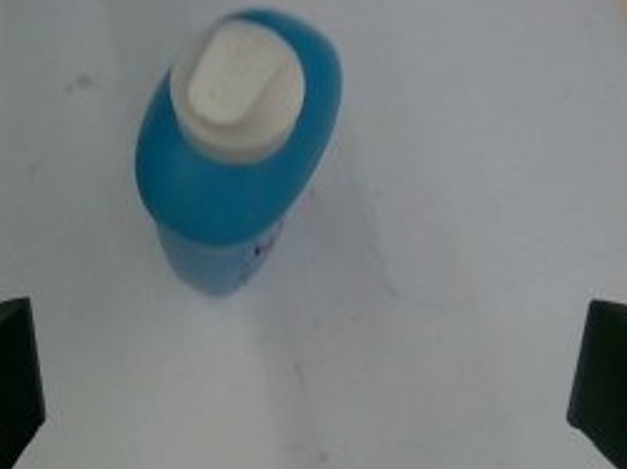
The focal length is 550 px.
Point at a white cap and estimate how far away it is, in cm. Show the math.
Pixel: (237, 81)
Edges: (191, 44), (285, 138)
Apparent size = sqrt((285 - 191)**2 + (138 - 44)**2) = 133 px
Real size ~ 3.4 cm
Distance = focal length * real size / apparent size = 550 * 3.4 / 133 = 14.1 cm
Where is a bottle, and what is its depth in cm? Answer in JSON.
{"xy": [237, 129], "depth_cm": 13.3}
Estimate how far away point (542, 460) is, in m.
0.311
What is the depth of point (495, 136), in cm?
34.5
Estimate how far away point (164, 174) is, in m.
0.151
